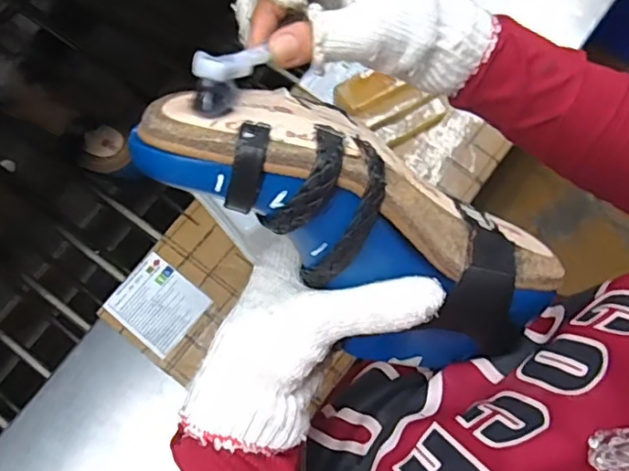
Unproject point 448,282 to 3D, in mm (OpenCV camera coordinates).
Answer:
(68, 24, 289)

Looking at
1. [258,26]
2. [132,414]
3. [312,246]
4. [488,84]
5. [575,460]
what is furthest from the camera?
[132,414]

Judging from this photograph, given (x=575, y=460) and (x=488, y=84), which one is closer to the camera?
(x=575, y=460)

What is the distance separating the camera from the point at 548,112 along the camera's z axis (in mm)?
350

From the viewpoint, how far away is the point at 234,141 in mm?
223

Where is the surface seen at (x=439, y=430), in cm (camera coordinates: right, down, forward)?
(5.9, 9.3, 27.2)

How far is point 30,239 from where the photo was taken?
3.118 ft

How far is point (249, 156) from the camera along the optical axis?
0.223 metres

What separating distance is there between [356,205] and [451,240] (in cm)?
6.7

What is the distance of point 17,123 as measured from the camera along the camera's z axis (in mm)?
641

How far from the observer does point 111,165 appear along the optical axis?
61.8cm

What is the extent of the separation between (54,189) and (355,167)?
2.846 feet

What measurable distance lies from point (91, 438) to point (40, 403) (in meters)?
0.064

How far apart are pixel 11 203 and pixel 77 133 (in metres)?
0.414

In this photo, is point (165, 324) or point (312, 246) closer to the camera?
point (312, 246)

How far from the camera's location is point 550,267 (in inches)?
12.17

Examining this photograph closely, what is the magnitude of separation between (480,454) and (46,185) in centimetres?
92.2

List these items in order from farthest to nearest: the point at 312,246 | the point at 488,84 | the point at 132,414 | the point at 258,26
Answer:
1. the point at 132,414
2. the point at 488,84
3. the point at 258,26
4. the point at 312,246

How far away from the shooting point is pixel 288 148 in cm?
22.7

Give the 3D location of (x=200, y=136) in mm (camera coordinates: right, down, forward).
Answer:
(-45, -39, 223)

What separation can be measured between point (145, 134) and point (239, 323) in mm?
103

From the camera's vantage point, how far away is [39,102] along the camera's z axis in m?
0.630

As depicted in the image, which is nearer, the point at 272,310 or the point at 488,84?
the point at 272,310
